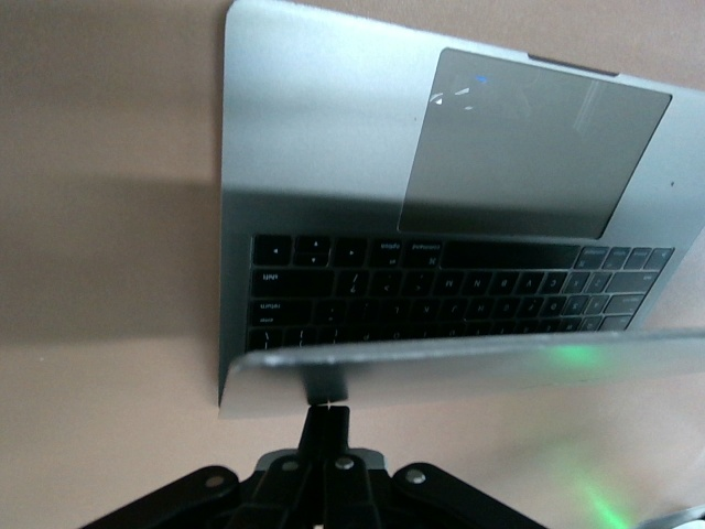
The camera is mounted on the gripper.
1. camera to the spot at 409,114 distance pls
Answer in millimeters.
Approximately 187 mm.
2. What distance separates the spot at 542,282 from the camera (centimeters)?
Approximately 26.6 cm.
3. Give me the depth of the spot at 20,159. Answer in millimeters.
Approximately 159 mm.
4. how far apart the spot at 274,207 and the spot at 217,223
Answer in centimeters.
Approximately 2.7 cm.
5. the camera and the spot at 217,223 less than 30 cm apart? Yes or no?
Yes.
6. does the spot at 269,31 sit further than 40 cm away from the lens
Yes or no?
No.
